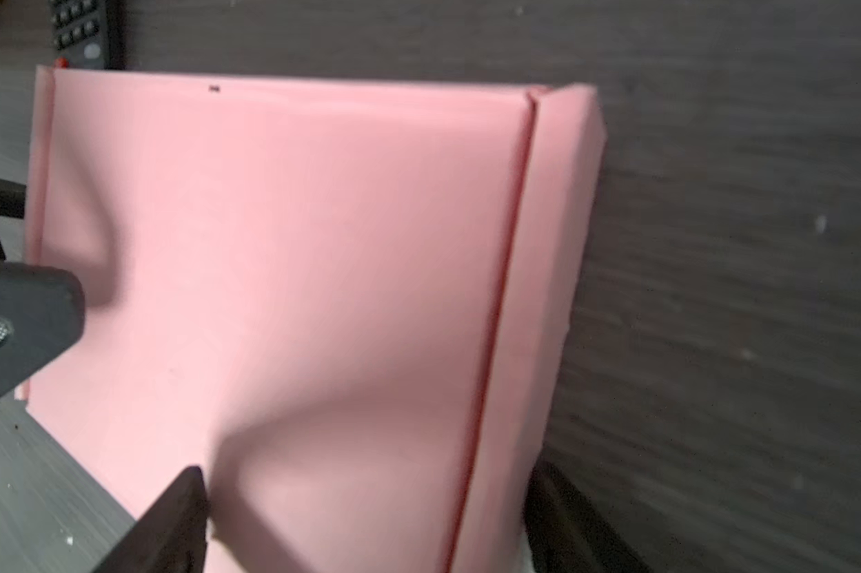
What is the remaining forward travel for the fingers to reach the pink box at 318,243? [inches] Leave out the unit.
0.5

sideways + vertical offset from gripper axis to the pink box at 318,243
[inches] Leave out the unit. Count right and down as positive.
[-0.3, -1.8]

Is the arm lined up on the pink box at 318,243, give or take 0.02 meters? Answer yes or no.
no

